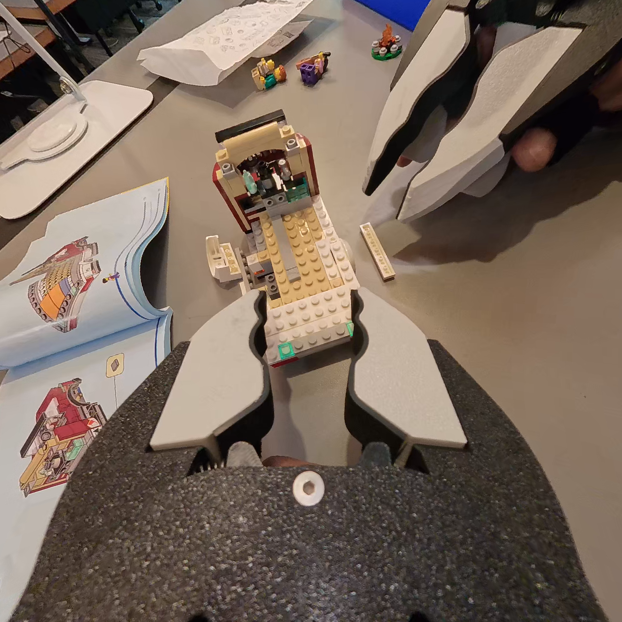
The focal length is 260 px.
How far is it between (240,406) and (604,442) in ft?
0.568

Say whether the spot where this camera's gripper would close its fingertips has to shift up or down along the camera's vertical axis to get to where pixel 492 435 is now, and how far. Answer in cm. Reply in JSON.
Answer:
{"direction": "down", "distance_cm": 4.0}

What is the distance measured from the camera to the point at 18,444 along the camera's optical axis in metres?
0.170

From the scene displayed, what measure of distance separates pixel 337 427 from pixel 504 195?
7.86 inches

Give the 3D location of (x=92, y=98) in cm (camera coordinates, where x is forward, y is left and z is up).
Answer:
(35.6, 29.9, 29.0)

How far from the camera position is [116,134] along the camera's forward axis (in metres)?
0.308

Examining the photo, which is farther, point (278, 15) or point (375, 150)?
point (278, 15)

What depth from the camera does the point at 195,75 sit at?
0.991ft

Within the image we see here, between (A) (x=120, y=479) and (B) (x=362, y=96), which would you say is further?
(B) (x=362, y=96)

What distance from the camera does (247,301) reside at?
11.3cm

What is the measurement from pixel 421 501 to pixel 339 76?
37.4 centimetres

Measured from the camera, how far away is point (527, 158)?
12.6 centimetres

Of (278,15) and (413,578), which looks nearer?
(413,578)

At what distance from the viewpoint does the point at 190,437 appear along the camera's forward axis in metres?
0.062

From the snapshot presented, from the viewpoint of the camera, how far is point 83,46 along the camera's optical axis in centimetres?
253.1

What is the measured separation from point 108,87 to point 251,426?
522mm

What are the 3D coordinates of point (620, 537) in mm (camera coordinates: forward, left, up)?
(112, -132, -97)

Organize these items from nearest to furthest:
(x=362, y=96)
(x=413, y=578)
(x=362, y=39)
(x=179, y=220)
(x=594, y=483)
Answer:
1. (x=413, y=578)
2. (x=594, y=483)
3. (x=179, y=220)
4. (x=362, y=96)
5. (x=362, y=39)

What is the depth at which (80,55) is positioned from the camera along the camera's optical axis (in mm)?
1077

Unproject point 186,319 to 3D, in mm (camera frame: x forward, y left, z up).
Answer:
(194, 93, -7)

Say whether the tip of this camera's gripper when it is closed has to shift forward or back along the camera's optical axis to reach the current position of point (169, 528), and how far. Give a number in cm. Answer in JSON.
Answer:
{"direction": "back", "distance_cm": 9.9}

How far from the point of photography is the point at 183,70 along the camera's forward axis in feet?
1.012

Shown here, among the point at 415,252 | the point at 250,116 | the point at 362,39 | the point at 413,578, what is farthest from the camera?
the point at 362,39

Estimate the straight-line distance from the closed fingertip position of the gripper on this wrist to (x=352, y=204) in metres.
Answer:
0.107

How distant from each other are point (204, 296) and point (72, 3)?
176.0cm

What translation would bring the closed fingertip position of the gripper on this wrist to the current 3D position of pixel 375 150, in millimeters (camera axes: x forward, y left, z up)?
(16, -41, 89)

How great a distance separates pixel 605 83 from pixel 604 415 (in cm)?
16.1
